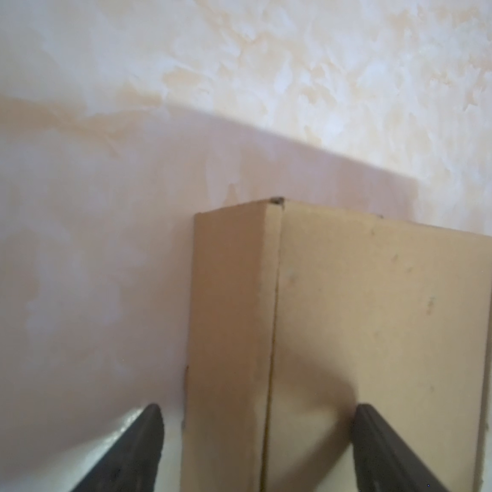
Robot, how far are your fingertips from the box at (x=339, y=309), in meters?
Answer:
0.045 meters.
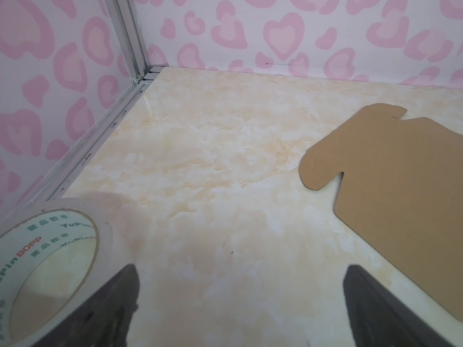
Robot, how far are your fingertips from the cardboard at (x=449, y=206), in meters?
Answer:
0.254 meters.
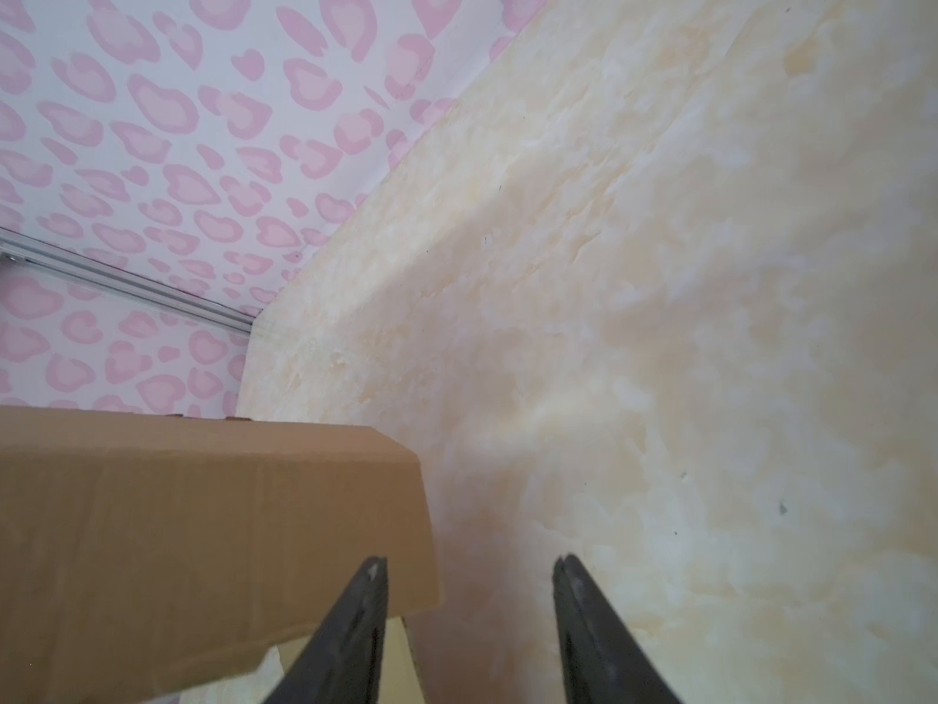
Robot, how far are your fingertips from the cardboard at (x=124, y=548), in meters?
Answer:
0.117 meters.
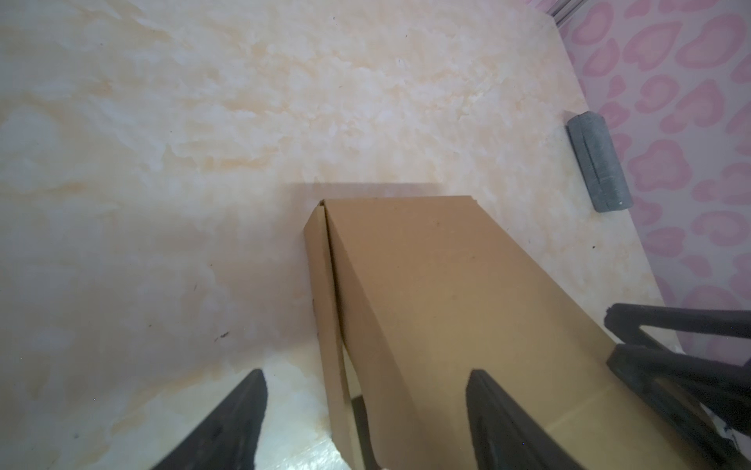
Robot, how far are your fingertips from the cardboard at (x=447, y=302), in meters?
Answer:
0.074 meters.
